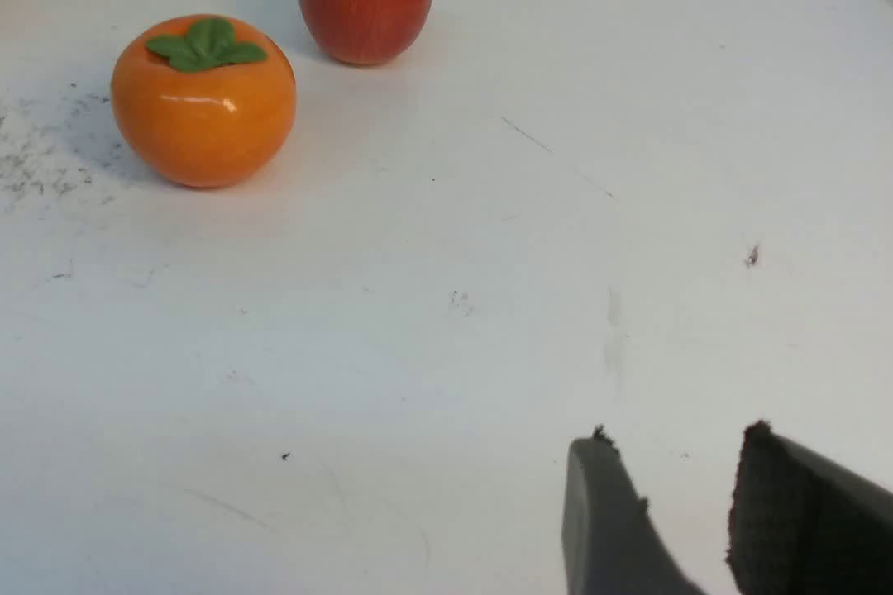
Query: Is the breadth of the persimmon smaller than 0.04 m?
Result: Nope
